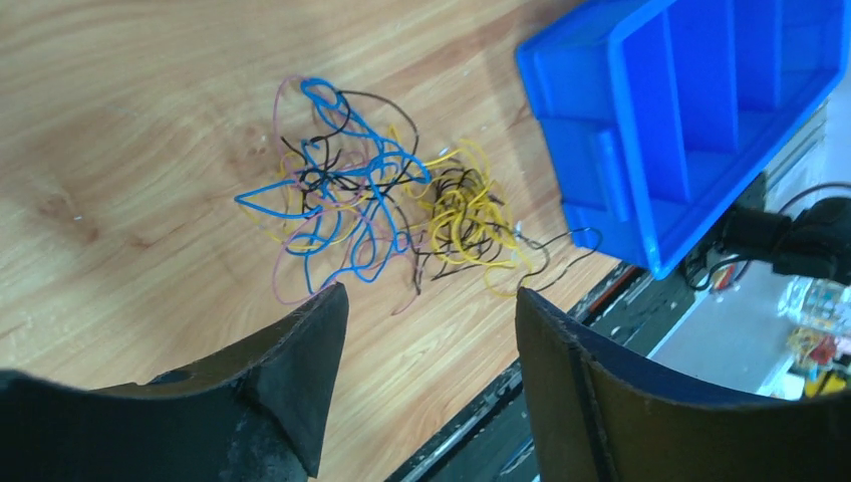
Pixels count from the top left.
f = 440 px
**The blue bin located at (717, 97) on the left side of the tool?**
No.

**Quick check: fingertips to the blue bin located at (717, 97), along the approach axis, how far? Reply in plain English.**
The forward offset of the blue bin located at (717, 97) from the gripper's fingertips along the gripper's axis is 269 millimetres.

